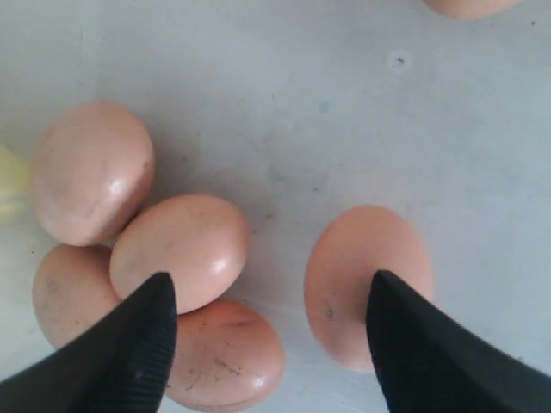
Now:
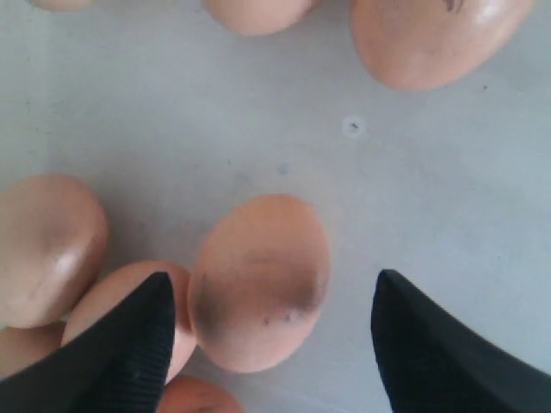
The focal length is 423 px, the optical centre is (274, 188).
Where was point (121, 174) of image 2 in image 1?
[167, 108]
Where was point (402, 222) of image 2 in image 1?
[440, 158]
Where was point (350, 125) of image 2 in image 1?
[396, 59]
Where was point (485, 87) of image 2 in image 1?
[534, 22]
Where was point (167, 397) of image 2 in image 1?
[211, 312]
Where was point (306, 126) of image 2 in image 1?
[352, 60]
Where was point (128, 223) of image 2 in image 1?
[172, 156]
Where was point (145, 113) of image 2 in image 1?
[193, 46]
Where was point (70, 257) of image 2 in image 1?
[124, 180]
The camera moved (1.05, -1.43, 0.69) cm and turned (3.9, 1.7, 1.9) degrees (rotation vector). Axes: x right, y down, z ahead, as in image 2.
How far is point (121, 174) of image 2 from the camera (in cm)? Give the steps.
Same point in image 1: (167, 108)
Lens distortion: small
Corrected for the turn = (167, 108) rotated by (-3.9, -1.7, -1.9) degrees = (153, 141)
Shift in y = 141 - 174 = -33 px
Pixels from centre = 141 - 188 = -47 px
Depth = (focal length × move down - pixels from centre × move ahead) / shift = (423 × (-1.43) - (-47) × 0.69) / (-33) = (-604.89 - (-32.43)) / (-33) = -572.46 / (-33) = 17.3 cm
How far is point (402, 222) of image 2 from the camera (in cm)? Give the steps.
Same point in image 1: (440, 158)
Lens distortion: small
Corrected for the turn = (440, 158) rotated by (-3.9, -1.7, -1.9) degrees = (425, 182)
Shift in y = 182 - 222 = -40 px
Pixels from centre = 182 - 188 = -6 px
Depth = (focal length × move down - pixels from centre × move ahead) / shift = (423 × (-1.43) - (-6) × 0.69) / (-40) = (-604.89 - (-4.14)) / (-40) = -600.75 / (-40) = 15.0 cm
